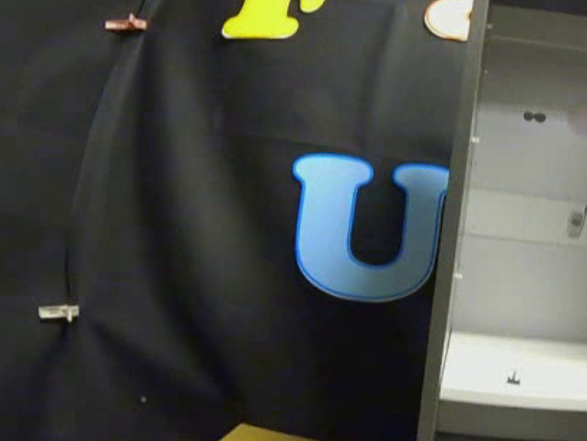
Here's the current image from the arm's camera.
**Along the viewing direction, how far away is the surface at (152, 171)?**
928 millimetres from the camera.

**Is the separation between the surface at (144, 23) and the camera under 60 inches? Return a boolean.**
True

